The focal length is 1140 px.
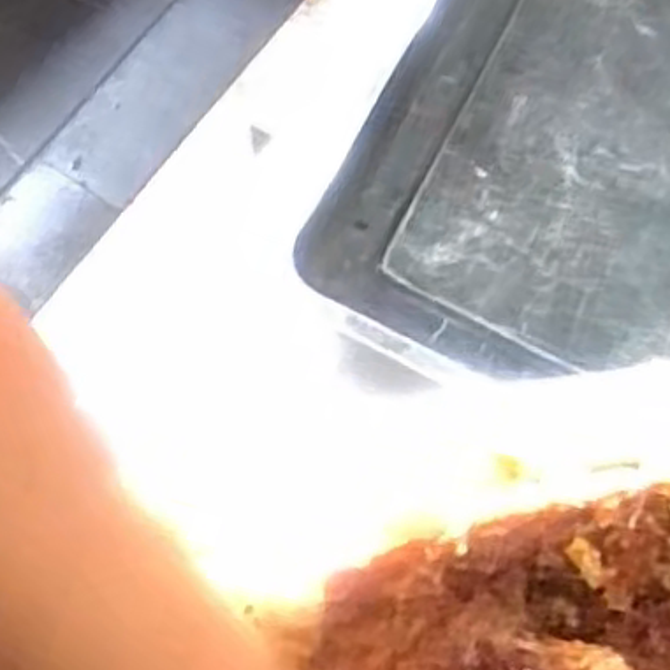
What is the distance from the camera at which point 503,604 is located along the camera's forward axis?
0.498 meters

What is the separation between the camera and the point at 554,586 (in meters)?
0.500

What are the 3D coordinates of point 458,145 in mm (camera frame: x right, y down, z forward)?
(68, -106, 629)

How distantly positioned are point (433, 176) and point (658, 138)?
5.16 inches

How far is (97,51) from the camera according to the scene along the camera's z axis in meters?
1.596

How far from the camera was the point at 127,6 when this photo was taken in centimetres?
158.4

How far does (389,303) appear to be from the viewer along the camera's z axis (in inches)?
23.90

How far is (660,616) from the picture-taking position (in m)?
0.474

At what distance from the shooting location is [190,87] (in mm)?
1510

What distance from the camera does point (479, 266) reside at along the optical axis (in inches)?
24.28

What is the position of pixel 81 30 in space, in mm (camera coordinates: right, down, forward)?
(-369, -443, 1615)

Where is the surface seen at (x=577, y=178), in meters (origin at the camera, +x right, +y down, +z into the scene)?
(0.135, -0.088, 0.635)

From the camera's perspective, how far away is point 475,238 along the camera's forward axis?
0.621m
